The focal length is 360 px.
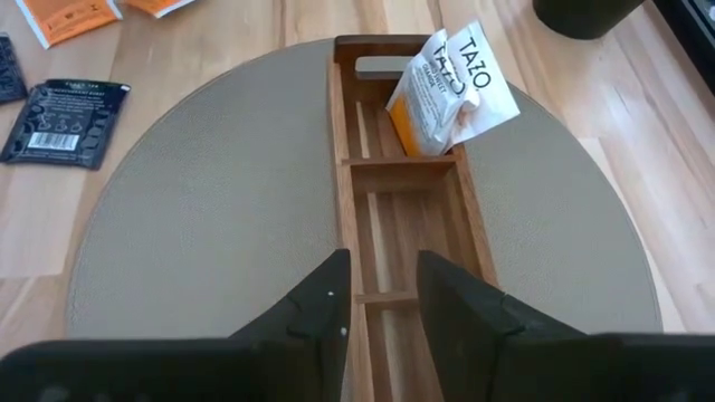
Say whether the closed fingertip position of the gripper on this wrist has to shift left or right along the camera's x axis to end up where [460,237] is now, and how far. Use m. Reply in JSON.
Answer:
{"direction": "right", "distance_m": 0.052}

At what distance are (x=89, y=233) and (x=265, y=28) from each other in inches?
8.50

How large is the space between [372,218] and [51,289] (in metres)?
0.200

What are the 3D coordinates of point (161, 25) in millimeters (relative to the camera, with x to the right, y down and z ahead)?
(-167, -155, 311)

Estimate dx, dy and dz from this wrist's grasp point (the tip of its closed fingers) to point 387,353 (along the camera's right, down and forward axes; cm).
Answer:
(0.9, 6.7, 9.8)

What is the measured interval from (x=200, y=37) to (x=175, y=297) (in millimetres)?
220

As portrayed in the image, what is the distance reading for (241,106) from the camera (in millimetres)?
281

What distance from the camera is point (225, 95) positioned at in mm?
284

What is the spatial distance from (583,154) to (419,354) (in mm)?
210

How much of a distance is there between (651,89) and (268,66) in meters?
0.345

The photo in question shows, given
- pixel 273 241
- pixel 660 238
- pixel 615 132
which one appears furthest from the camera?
pixel 615 132

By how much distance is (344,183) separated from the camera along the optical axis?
0.203m

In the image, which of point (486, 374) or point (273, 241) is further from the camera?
point (273, 241)

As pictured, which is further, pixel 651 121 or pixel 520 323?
pixel 651 121

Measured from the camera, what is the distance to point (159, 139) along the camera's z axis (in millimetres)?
263

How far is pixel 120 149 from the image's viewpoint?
0.849 ft

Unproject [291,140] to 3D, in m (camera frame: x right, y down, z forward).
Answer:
(-0.047, -0.048, 0.272)

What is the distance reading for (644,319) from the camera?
0.777 feet

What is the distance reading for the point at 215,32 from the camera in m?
0.312

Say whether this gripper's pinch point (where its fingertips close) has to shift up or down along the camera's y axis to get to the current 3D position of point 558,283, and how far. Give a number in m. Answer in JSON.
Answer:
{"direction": "down", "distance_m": 0.035}

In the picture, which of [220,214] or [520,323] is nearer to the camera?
[520,323]

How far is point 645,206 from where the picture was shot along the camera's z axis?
0.905 feet

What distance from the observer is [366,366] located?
0.166 m

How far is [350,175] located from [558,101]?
22.3 centimetres

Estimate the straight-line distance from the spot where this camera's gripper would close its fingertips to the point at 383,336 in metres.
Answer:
0.117

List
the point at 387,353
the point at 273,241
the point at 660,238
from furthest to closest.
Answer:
the point at 660,238 → the point at 273,241 → the point at 387,353

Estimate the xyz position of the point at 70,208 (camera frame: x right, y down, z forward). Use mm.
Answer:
(-187, 3, 238)
